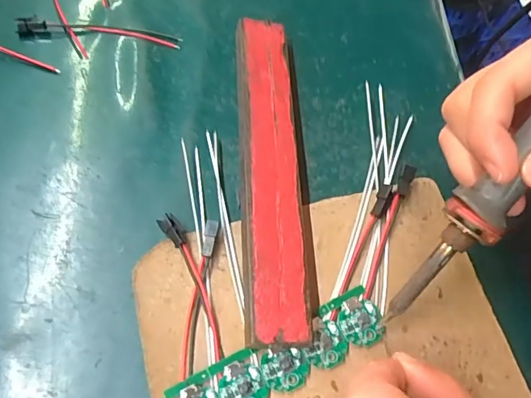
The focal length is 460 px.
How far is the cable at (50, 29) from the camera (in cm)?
29.6
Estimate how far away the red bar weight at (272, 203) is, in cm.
25.5
